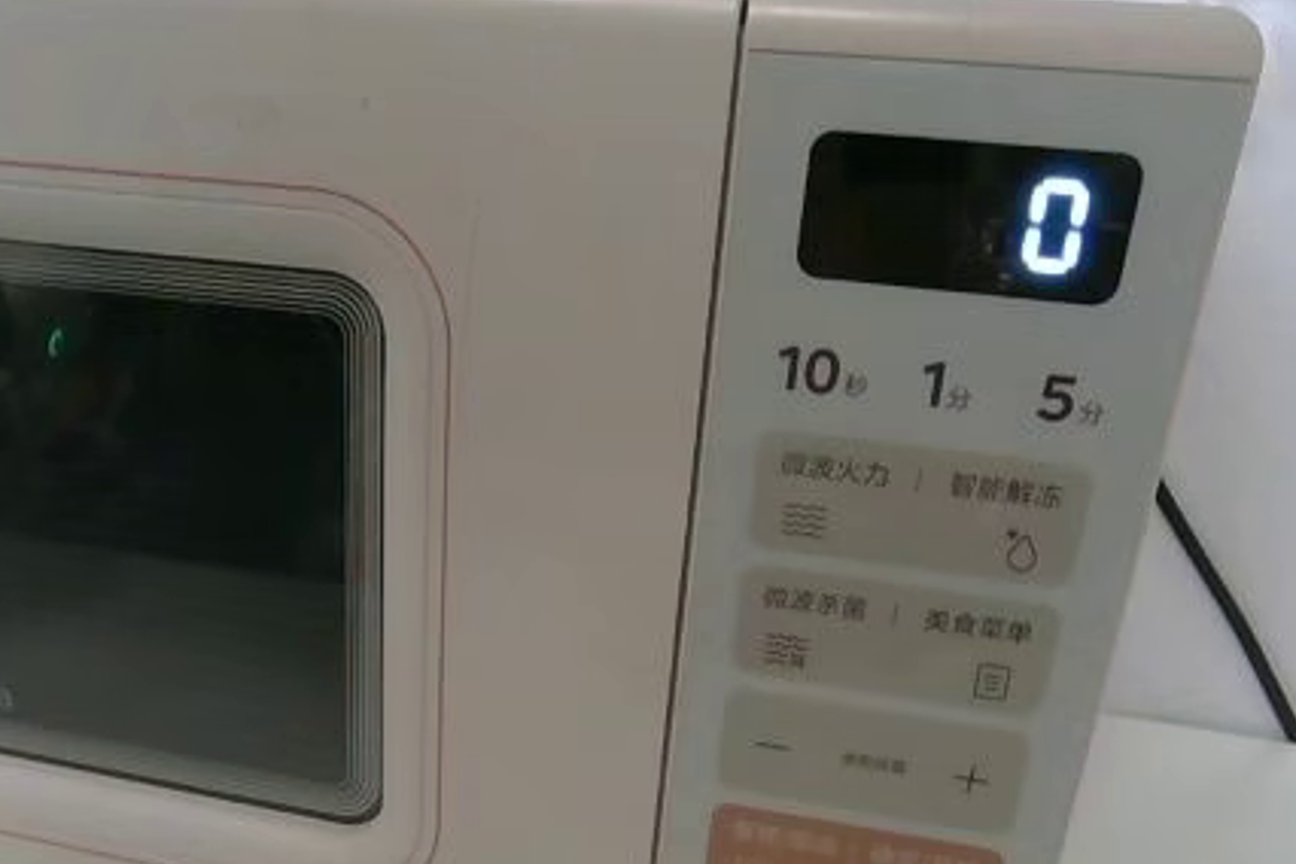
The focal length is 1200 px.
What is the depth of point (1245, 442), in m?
0.473
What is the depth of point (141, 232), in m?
0.236
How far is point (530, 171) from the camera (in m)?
0.213
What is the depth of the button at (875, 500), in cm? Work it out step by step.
Real span ≈ 5.8 cm
Endpoints: (755, 483), (1080, 530)
Span in the image = √((1080 − 755)² + (530 − 483)²) = 328 px
Distance = focal length × real span / span in the image = 1200 × 5.8 / 328 = 21.2 cm
